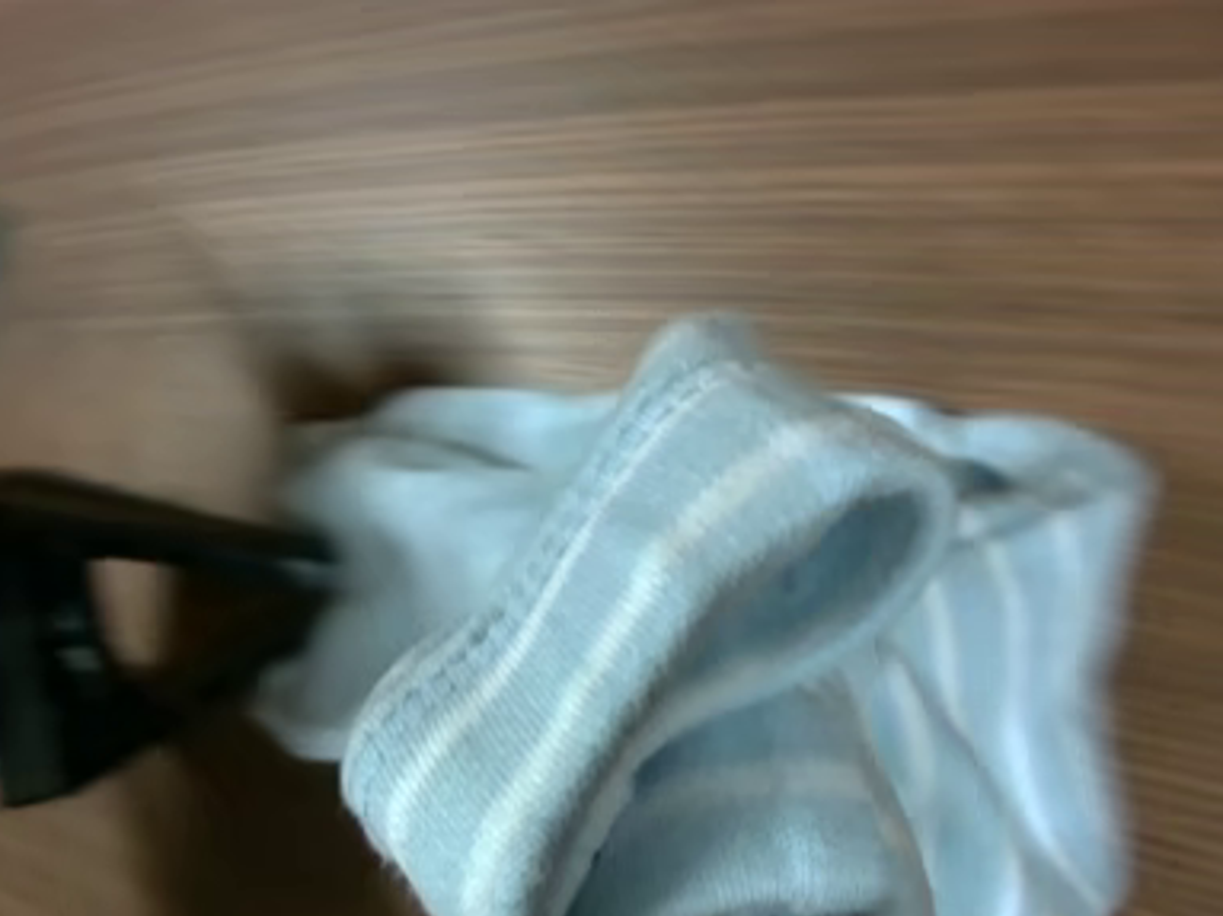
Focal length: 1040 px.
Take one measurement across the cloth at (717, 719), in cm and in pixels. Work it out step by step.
True size ≈ 16.7 cm
Opposite edges: (336, 600), (1122, 847)
Apparent size = √((1122 − 336)² + (847 − 600)²) = 824 px
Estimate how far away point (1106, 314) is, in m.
0.176
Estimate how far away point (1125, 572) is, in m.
0.175
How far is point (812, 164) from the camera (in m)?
0.199
